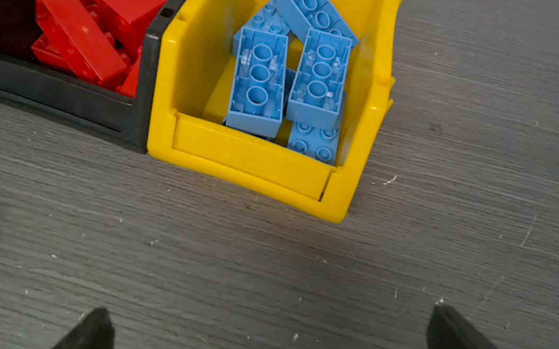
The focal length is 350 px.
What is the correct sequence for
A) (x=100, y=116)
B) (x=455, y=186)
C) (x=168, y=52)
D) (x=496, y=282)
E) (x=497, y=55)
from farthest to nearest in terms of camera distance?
1. (x=497, y=55)
2. (x=455, y=186)
3. (x=496, y=282)
4. (x=100, y=116)
5. (x=168, y=52)

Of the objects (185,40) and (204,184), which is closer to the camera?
(185,40)

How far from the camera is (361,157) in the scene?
187mm

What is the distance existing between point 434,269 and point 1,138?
0.955 ft

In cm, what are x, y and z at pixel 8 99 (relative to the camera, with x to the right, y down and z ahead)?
(-16.4, -4.3, 20.9)

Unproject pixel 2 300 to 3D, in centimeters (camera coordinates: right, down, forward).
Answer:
(-14.7, 6.1, 19.7)

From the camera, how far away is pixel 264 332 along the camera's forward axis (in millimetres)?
204

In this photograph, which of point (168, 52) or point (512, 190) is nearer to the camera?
point (168, 52)

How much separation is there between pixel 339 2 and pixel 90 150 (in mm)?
210

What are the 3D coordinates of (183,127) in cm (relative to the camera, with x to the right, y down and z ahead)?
(-5.5, -2.6, 19.8)

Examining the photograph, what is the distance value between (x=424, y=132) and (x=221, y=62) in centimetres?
16.2

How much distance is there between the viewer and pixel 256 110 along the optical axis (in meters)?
0.206

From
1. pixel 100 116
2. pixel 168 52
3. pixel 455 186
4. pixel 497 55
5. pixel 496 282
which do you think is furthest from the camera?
pixel 497 55

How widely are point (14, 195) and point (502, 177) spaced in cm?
32.7

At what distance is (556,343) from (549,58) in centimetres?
23.5

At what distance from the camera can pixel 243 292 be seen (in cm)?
21.1

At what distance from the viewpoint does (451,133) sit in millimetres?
273

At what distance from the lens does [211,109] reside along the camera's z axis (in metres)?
0.254

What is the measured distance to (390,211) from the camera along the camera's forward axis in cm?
24.0

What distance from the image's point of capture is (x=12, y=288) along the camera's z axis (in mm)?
200

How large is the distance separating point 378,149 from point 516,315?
0.398 feet

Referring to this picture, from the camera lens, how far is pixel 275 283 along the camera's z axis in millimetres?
215

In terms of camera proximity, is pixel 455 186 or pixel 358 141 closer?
pixel 358 141
